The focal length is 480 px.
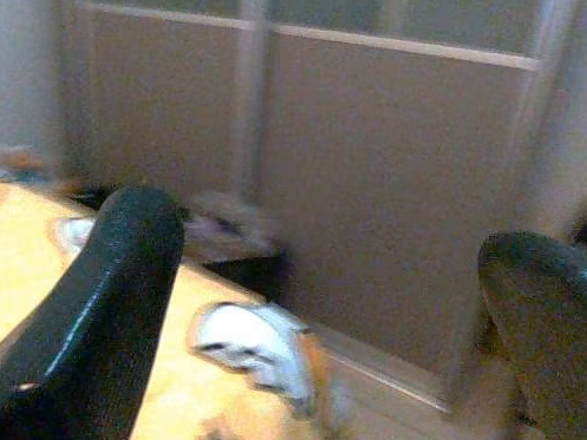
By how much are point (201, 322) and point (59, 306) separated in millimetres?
335

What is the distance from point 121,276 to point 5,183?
57.6cm

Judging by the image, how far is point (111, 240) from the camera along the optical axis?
0.261 feet

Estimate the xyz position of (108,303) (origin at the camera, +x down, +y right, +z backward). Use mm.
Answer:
(12, -26, -68)

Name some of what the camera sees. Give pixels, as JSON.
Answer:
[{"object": "grey panelled wall", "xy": [385, 152]}]

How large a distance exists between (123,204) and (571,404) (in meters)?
0.08

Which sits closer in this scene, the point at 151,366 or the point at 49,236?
the point at 151,366

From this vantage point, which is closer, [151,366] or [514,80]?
[151,366]

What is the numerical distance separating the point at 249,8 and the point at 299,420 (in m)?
0.96

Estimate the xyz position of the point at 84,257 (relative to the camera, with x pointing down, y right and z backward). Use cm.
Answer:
(0.6, -3.2, -7.4)

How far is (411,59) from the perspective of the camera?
979 mm

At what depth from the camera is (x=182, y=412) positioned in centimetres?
32.0

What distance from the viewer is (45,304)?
2.57 inches

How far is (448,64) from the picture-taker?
0.95 m

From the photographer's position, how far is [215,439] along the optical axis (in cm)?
32.0

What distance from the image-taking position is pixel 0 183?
0.55 metres

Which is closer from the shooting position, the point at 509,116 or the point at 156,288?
the point at 156,288

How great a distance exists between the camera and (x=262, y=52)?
1.12 metres
